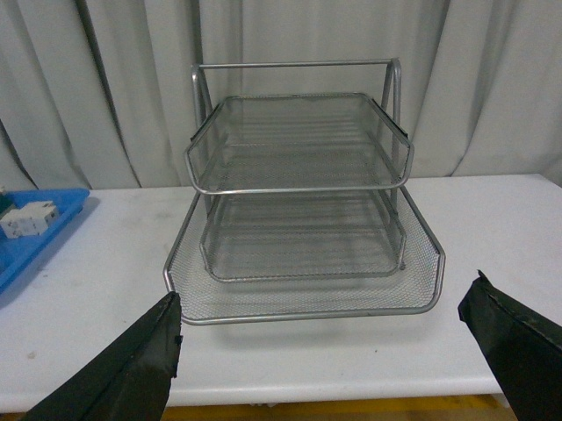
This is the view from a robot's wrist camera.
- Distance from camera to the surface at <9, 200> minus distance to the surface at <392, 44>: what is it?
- Roughly 13.0 centimetres farther from the camera.
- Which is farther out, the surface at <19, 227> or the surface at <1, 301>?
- The surface at <19, 227> sits farther back.
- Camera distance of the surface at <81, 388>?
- The depth is 6.5 centimetres.
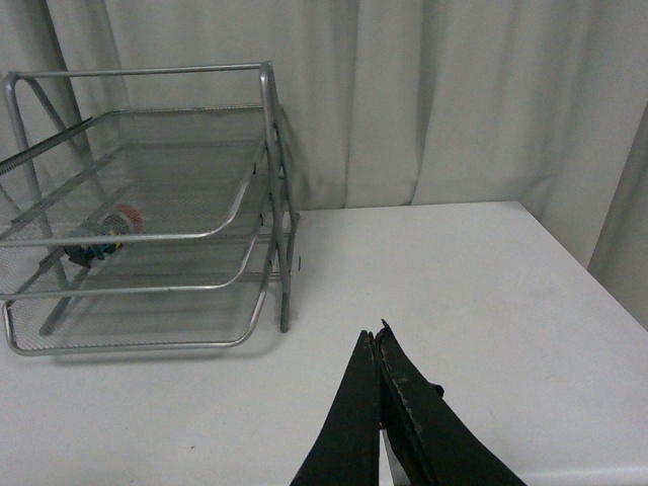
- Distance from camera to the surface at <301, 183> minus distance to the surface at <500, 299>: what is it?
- Roughly 16.3 centimetres farther from the camera.
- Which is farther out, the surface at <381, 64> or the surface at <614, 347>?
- The surface at <381, 64> sits farther back.
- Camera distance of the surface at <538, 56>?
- The depth is 55.9 centimetres.
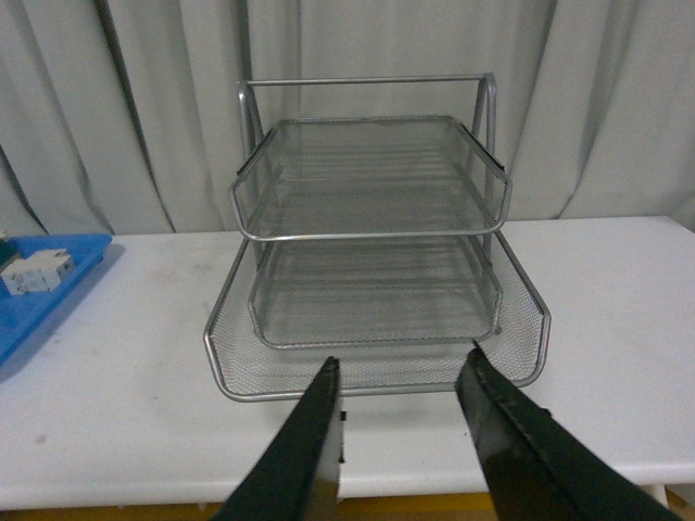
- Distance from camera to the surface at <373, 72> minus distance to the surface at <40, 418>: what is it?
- Roughly 17.4 centimetres farther from the camera.
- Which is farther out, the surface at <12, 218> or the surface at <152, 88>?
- The surface at <12, 218> sits farther back.
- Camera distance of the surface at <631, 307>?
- The depth is 55.1 centimetres.
